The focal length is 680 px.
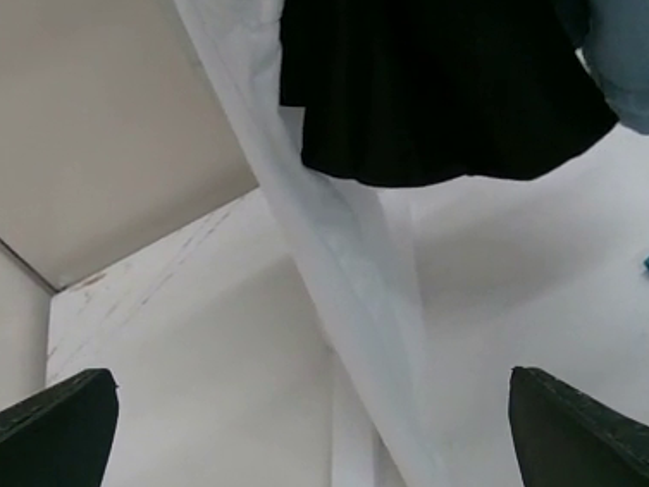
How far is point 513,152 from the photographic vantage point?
0.304m

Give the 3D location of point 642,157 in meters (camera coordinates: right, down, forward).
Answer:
(0.255, -0.068, 0.542)

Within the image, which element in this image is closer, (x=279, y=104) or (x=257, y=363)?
(x=279, y=104)

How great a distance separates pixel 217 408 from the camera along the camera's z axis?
542 millimetres

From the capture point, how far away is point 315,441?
48.3 centimetres

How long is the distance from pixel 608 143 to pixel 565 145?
29.3 centimetres

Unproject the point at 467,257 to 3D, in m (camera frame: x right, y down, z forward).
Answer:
(0.115, 0.012, 0.543)

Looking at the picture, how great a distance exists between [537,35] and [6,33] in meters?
0.495

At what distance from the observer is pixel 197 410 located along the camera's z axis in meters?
0.550

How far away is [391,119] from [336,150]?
1.07 inches

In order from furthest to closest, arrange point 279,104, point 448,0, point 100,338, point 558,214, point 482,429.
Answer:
point 100,338 > point 558,214 > point 482,429 > point 279,104 > point 448,0

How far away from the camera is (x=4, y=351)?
0.633 metres

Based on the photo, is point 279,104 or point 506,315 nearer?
point 279,104

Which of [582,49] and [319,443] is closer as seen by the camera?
[582,49]

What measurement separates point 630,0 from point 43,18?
0.505 m

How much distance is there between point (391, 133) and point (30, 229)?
1.780ft

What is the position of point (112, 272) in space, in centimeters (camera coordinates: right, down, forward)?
(-22.9, 3.3, 73.4)

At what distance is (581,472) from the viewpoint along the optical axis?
104 millimetres

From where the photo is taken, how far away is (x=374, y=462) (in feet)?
1.426

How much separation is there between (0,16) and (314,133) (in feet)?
1.389

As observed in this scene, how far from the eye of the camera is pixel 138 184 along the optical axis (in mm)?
721

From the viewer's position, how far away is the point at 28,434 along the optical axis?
0.108m

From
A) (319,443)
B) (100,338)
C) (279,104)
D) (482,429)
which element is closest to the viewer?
(279,104)
